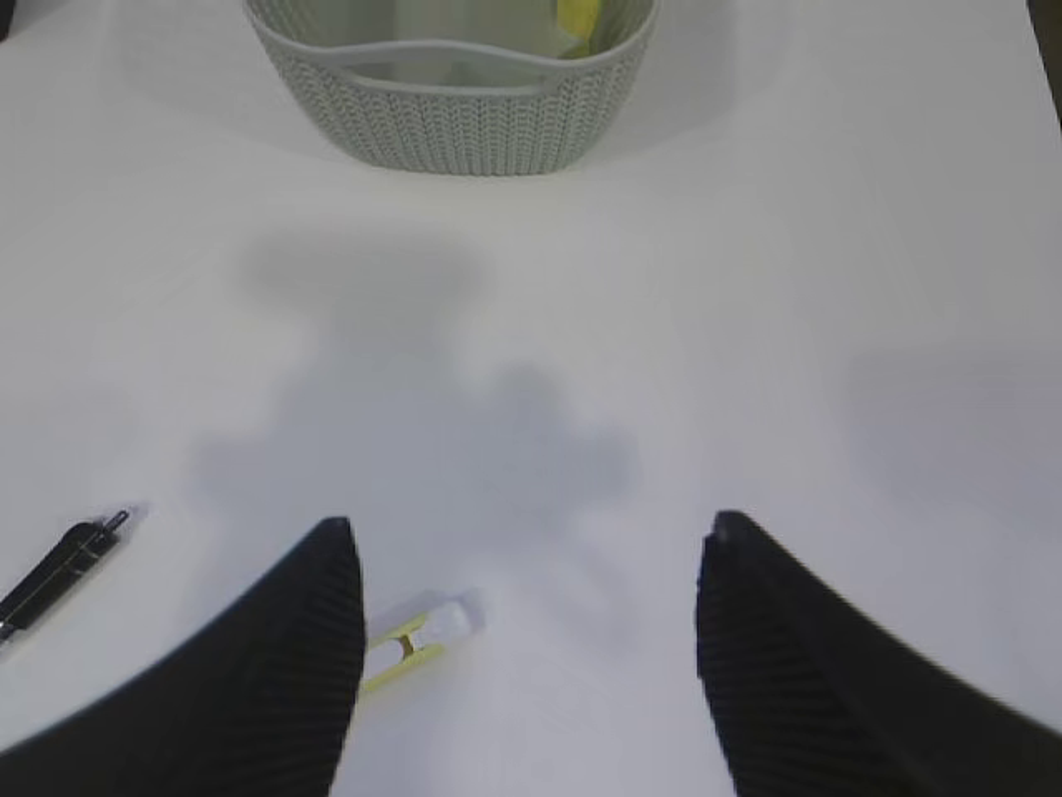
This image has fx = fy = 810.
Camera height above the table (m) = 0.315
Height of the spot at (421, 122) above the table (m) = 0.055
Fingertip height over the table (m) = 0.192
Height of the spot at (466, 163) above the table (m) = 0.018
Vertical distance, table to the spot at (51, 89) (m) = 0.000
